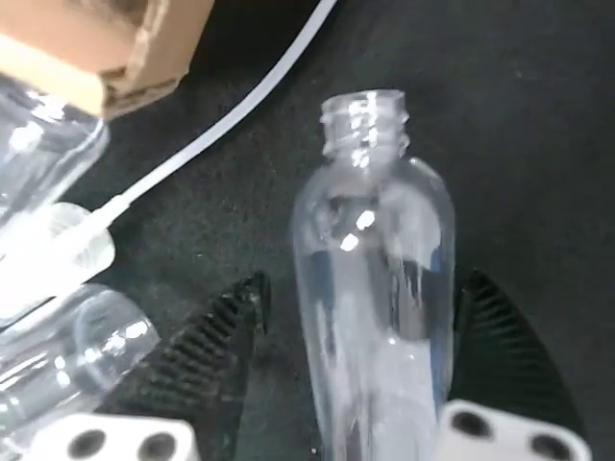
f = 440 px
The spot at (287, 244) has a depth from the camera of 0.136 m.
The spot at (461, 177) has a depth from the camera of 0.127 m.
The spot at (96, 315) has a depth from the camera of 0.141 m.
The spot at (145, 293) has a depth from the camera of 0.144 m.
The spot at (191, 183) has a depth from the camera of 0.129 m.
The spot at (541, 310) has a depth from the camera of 0.144 m.
